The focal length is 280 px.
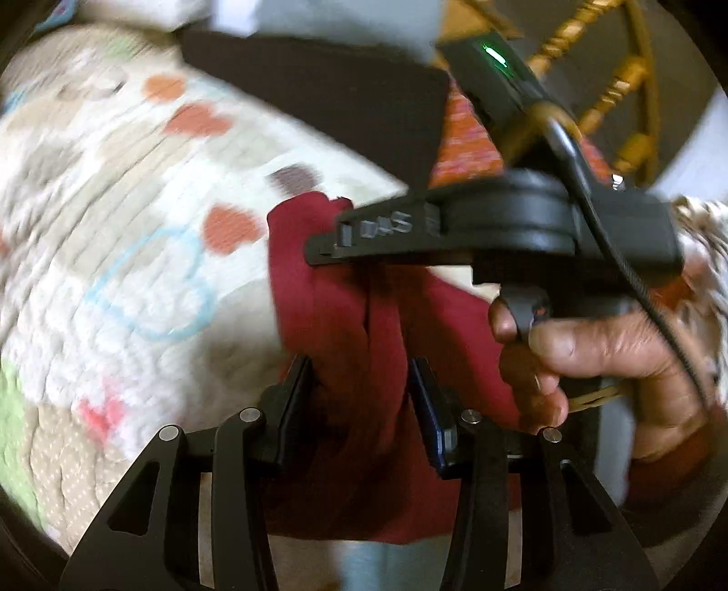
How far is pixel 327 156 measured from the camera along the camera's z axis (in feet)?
1.26

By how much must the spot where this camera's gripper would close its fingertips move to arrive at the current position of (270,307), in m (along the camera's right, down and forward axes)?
(-0.066, -0.028, 0.067)

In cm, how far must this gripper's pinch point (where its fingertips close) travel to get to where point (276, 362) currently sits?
7.2

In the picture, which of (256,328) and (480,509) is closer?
(480,509)

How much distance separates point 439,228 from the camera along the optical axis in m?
0.07

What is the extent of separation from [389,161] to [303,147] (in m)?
0.20

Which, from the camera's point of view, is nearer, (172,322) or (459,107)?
(172,322)

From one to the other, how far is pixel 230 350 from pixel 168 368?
44 millimetres

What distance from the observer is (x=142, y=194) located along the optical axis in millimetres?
171

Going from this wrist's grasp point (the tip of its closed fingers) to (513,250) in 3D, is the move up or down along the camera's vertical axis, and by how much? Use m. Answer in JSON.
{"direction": "up", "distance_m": 0.047}

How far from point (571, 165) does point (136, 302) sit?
21.8cm

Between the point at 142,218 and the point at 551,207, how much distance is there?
0.806 feet

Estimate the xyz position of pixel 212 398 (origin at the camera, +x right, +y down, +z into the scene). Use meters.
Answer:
(-0.084, 0.057, 0.136)

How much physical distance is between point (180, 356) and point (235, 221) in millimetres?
135

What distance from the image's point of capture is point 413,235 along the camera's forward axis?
7.9 centimetres

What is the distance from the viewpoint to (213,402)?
0.444 ft

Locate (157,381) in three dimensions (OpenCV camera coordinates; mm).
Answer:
(-110, 45, 118)

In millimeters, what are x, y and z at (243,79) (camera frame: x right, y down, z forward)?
(-216, -401, 363)

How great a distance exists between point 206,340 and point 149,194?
142 millimetres

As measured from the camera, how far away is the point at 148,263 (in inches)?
5.97

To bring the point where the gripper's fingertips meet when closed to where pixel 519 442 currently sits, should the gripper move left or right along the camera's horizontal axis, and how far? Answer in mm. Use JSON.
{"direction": "right", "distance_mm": 47}

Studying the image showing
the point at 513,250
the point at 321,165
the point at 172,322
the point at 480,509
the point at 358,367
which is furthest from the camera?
the point at 321,165

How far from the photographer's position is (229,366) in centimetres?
15.5

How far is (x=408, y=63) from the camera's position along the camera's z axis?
37.0 centimetres

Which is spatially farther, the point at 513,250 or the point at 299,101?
the point at 299,101

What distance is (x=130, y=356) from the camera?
11.4 cm

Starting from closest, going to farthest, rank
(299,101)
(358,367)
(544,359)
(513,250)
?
(513,250) → (544,359) → (358,367) → (299,101)
